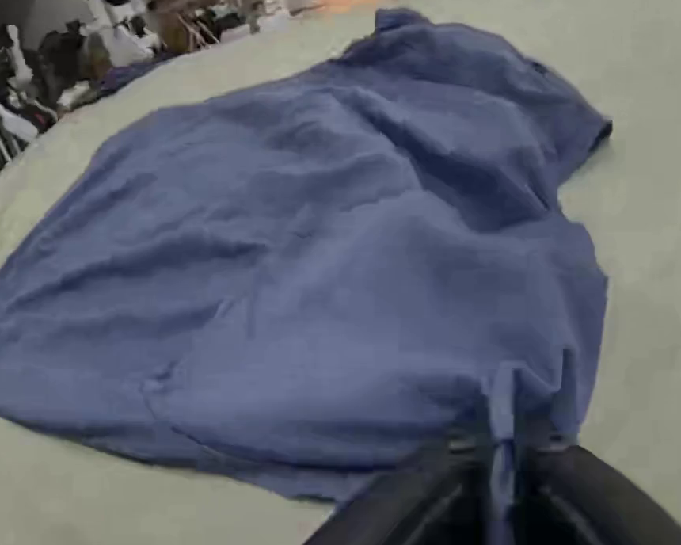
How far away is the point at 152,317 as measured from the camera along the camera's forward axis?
265mm

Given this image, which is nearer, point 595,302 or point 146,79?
point 595,302

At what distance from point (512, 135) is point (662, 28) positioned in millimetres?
304

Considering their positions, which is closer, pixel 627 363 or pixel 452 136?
pixel 627 363

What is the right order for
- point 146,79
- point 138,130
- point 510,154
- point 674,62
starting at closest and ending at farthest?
point 510,154 < point 674,62 < point 138,130 < point 146,79

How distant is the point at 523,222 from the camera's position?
0.665 feet

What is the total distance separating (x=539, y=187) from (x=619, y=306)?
0.08 m

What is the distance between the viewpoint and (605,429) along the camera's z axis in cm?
13.2

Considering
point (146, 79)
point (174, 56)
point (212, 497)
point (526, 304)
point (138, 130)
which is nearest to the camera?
point (526, 304)

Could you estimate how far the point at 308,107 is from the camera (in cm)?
36.5

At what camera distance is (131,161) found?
0.49m

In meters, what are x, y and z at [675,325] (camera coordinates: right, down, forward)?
(0.129, 0.025, 0.142)

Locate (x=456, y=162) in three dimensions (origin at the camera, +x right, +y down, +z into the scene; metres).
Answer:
(0.061, -0.059, 0.233)

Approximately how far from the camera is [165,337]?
0.26 metres

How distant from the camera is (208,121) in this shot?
1.563 ft

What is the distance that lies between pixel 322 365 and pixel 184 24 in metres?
5.07

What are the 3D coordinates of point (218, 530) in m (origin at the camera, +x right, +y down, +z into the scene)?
(-0.057, 0.103, 0.168)

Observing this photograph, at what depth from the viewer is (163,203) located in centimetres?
36.8

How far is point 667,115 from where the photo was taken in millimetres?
228

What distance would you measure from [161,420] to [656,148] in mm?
302

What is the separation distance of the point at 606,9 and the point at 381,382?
544 millimetres

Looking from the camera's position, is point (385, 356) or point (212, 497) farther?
point (212, 497)

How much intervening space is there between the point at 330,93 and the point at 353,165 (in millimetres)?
135
